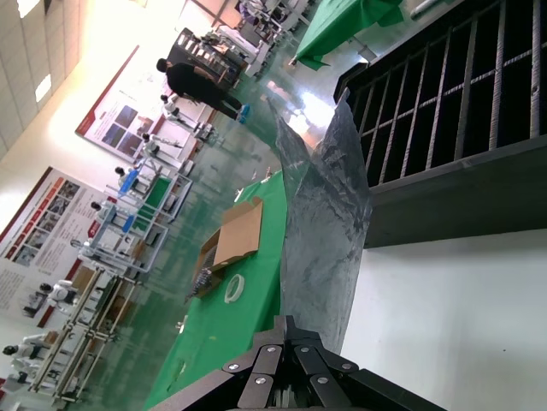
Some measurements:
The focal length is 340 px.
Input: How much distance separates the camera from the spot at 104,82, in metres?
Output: The spot at 104,82 sits about 7.262 metres away.
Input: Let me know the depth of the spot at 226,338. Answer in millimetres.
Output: Depth: 957 millimetres.
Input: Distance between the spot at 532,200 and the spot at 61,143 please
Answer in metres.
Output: Around 8.085 metres.
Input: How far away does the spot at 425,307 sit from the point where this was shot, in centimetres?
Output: It's about 47.3 centimetres away.
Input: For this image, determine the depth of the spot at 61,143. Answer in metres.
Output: I'd estimate 6.871 metres.
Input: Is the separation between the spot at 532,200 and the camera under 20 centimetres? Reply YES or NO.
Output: NO
